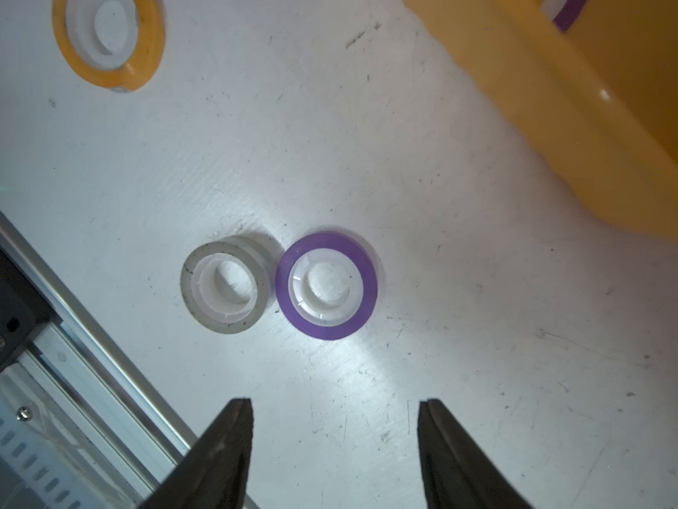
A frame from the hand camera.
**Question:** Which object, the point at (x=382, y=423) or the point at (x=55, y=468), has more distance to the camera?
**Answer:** the point at (x=55, y=468)

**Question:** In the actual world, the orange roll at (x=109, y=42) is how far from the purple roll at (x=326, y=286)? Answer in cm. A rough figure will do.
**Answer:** approximately 16 cm

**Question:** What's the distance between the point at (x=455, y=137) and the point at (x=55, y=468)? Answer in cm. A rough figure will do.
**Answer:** approximately 33 cm

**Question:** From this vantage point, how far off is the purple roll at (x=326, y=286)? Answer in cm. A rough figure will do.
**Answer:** approximately 16 cm

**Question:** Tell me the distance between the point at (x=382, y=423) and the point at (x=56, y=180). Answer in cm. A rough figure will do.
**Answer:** approximately 23 cm

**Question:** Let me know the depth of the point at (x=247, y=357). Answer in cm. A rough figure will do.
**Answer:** approximately 17 cm

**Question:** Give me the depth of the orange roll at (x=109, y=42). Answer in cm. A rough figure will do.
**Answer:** approximately 15 cm

